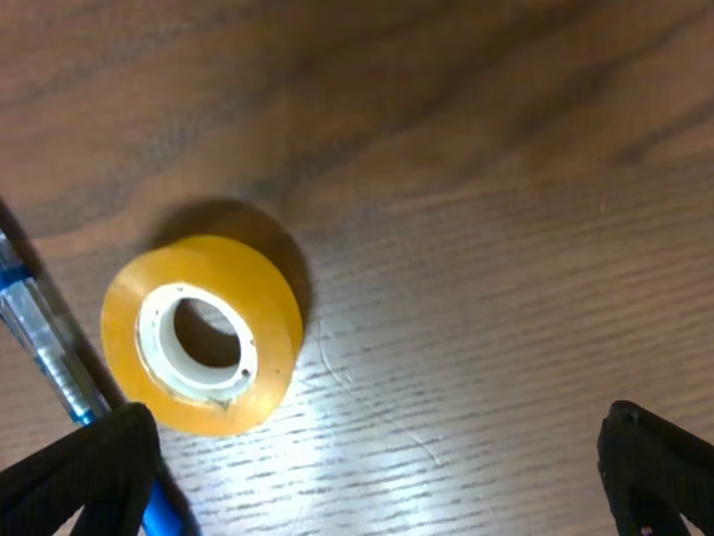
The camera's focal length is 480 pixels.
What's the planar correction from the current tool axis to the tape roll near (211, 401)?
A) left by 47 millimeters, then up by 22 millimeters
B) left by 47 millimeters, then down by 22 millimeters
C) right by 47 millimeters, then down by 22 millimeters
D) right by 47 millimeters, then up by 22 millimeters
B
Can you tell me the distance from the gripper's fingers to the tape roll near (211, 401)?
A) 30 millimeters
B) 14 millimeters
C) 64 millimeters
C
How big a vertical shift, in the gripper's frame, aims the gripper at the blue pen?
Up by 9 millimeters
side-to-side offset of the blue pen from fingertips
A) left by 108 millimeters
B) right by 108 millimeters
A
